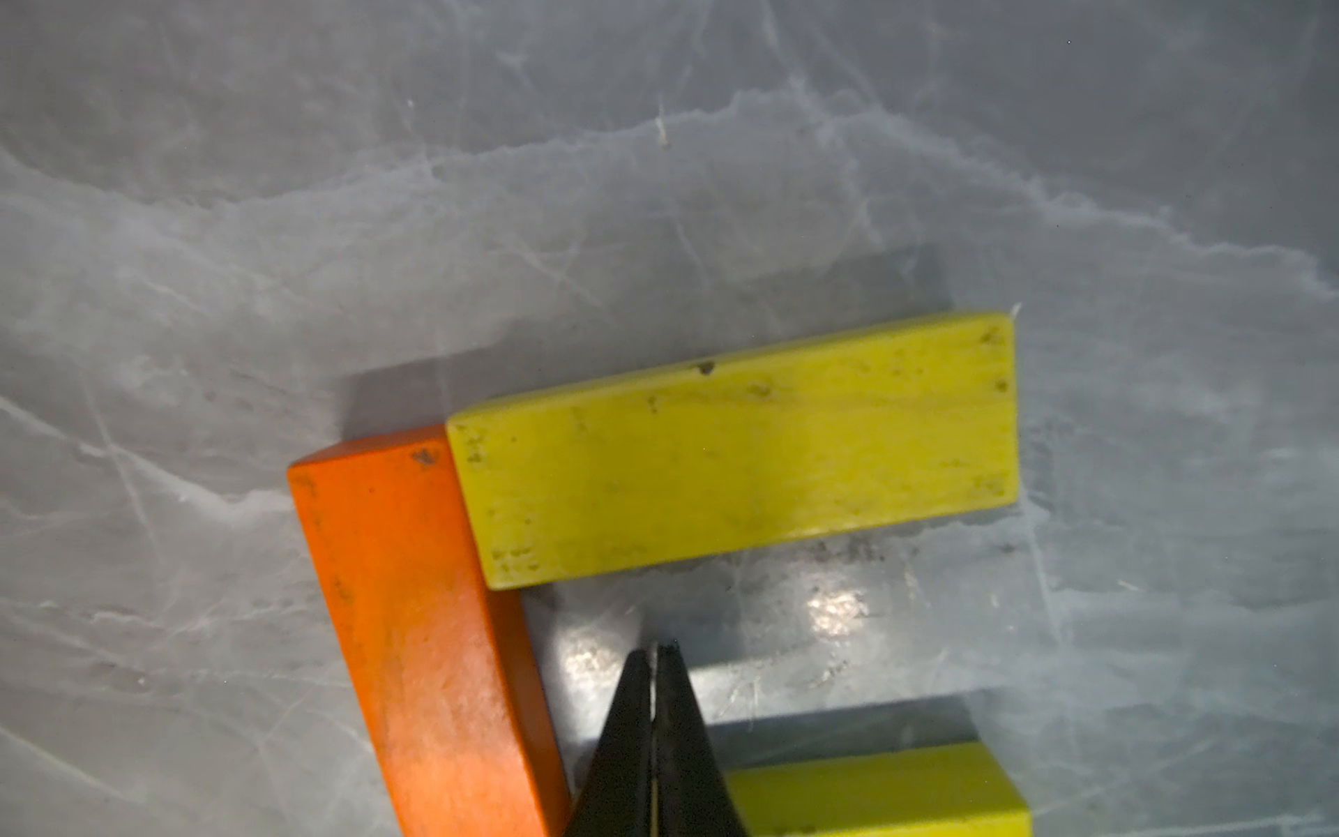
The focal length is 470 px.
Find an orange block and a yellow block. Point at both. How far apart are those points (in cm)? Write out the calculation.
Orange block: at (434, 640), depth ≈ 8.4 cm
Yellow block: at (848, 431), depth ≈ 7.4 cm
Gap across the image ≈ 7.8 cm
Depth gap = 8.4 - 7.4 = 1.0 cm
Straight-line distance = sqrt(gap across the image^2 + depth gap^2) = sqrt(7.8^2 + 1.0^2) = 7.9 cm
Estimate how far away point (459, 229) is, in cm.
8.4
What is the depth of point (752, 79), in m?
0.08
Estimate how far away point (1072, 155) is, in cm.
8.0
